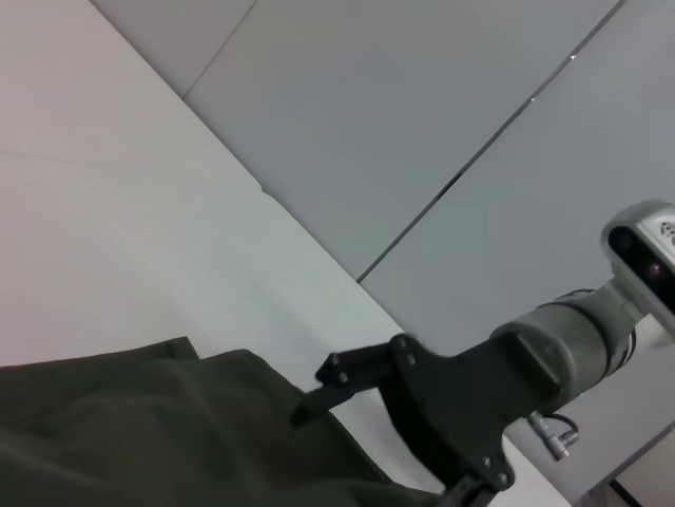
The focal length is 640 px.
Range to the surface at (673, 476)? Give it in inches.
The camera is 152.0 inches from the surface at (673, 476).
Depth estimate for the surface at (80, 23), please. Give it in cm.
About 87.8 centimetres from the camera.
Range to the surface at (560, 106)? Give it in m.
Depth: 0.756 metres.
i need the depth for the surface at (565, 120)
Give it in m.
Roughly 0.754 metres from the viewpoint.
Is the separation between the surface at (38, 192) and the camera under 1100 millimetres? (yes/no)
yes
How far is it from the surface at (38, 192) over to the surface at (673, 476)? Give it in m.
The distance is about 4.293 metres.
